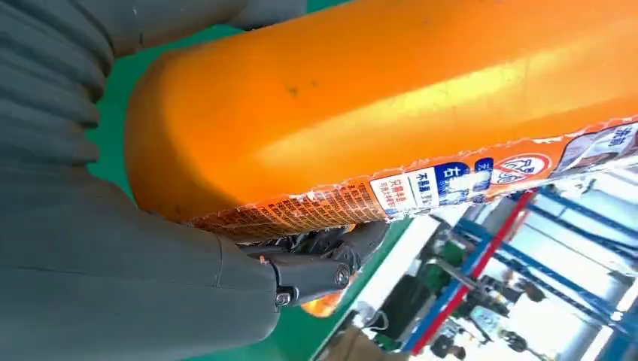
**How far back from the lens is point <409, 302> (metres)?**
around 1.032 metres

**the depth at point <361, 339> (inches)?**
around 33.8 inches

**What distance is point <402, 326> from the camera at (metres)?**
around 1.039 metres

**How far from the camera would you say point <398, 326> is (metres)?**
around 1.033 metres

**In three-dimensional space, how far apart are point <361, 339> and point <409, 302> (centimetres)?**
around 24.9 centimetres

